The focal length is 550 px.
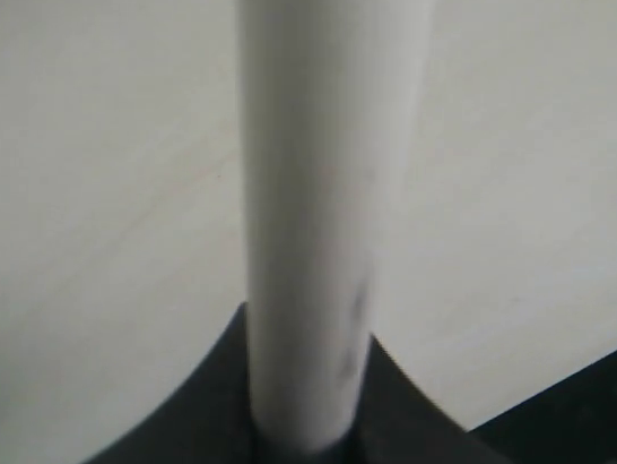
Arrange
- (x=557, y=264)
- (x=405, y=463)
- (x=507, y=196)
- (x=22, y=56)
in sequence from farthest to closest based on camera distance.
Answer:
(x=557, y=264), (x=507, y=196), (x=22, y=56), (x=405, y=463)

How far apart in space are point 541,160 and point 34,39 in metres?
0.155

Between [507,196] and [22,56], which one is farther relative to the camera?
[507,196]

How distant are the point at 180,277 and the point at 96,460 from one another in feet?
0.405

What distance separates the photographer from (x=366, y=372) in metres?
0.089

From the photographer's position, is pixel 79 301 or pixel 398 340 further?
pixel 398 340

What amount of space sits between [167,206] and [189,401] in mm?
99

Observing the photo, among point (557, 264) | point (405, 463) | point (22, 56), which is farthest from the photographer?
point (557, 264)

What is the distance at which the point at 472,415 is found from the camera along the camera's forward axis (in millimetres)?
269

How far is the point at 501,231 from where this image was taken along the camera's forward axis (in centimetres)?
20.1

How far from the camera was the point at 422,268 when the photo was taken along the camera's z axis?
0.674 ft

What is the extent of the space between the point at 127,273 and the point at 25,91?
6.5 cm

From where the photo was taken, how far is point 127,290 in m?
0.185

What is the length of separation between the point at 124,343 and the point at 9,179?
2.86 inches

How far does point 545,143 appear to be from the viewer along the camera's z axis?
182 millimetres

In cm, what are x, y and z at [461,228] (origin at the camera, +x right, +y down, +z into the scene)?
(5.4, -0.2, 19.7)

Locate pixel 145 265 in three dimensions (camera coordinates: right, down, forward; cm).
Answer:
(-5.3, 1.1, 18.1)

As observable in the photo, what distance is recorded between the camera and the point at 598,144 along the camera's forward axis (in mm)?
187

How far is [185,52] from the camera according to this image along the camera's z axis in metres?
0.143

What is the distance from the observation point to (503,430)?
0.933 feet

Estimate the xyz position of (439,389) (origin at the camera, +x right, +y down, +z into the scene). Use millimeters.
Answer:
(57, 69, 252)

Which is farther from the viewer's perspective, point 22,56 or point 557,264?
point 557,264

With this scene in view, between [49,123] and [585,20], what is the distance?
0.153m
